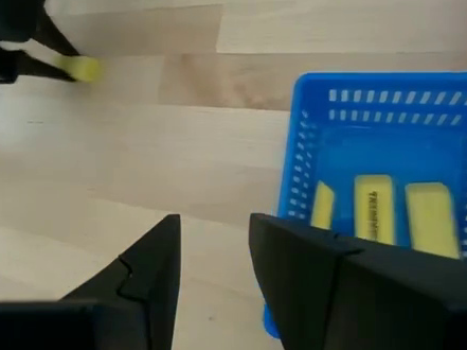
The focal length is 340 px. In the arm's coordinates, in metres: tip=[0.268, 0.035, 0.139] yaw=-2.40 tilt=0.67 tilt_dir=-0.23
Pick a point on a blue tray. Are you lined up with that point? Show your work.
Blue tray: at (400, 141)
Spot straight below the gripper: (287, 231)
Offset right in the image ~ 0.075 m
Offset up in the image ~ 0.059 m
Image right, in the arm's axes = (cos(yaw), sin(yaw)) = (cos(-2.40), sin(-2.40)) = (-0.737, -0.675)
Image up, in the arm's axes = (-sin(yaw), cos(yaw)) = (0.675, -0.737)
Move = offset right * image right + offset up * image up = 0.075 * (-0.737, -0.675) + 0.059 * (0.675, -0.737) = (-0.015, -0.094) m
Target = tip + move = (0.268, 0.035) + (-0.015, -0.094) = (0.253, -0.059) m
Length of the move = sqrt((-0.015)**2 + (-0.094)**2) = 0.095 m
Lined up (within 0.02 m)? 0.095 >= 0.02, so no
